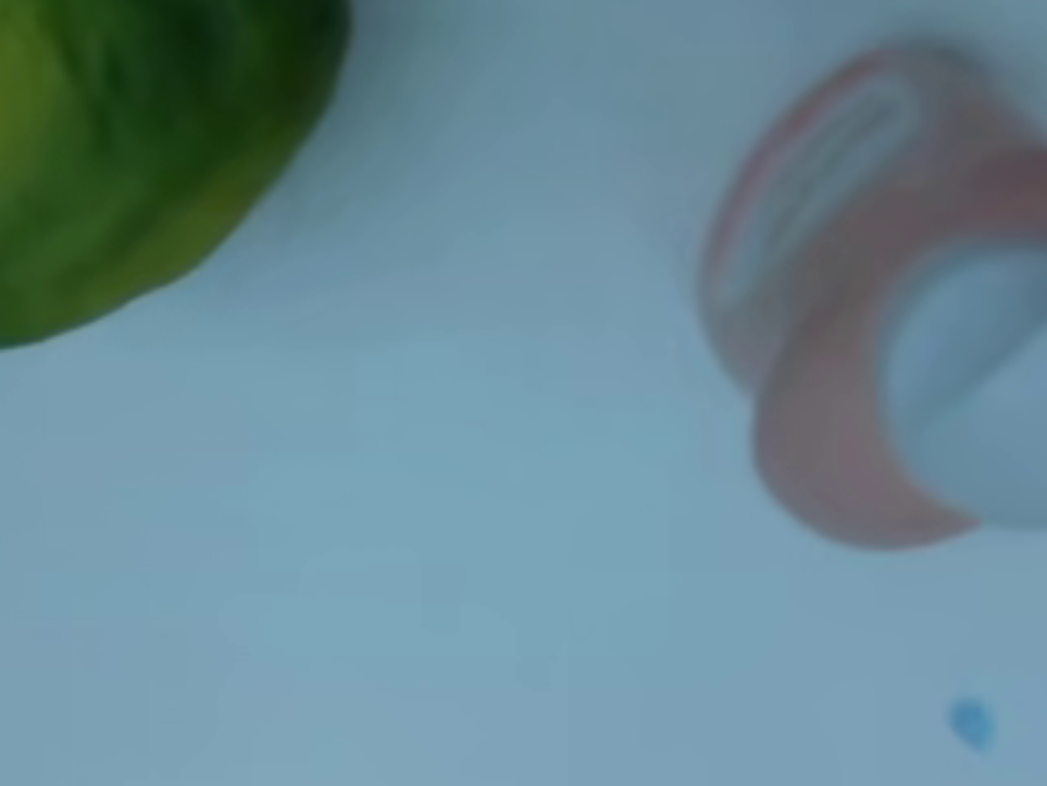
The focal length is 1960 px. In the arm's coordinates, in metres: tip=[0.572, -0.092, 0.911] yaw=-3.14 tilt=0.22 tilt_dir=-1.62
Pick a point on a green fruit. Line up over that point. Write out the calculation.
Green fruit: at (34, 105)
Spot straight below the gripper: (469, 121)
Error right in the picture ≈ -0.055 m
Error up in the picture ≈ 0.010 m
Picture right, in the arm's axes = (cos(yaw), sin(yaw)) = (cos(-3.14), sin(-3.14)) = (-1.000, -0.002)
Picture up, in the arm's axes = (-sin(yaw), cos(yaw)) = (0.002, -1.000)
Move = error right × picture right + error up × picture up = -0.055 × (-1.000, -0.002) + 0.010 × (0.002, -1.000) = (0.055, -0.010) m
New position = tip + move = (0.572, -0.092) + (0.055, -0.010) = (0.627, -0.102) m
Length of the move = √(0.055² + (-0.010)²) = 0.056 m
Already lined up (within 0.02 m)? 0.056 ≥ 0.02, so no
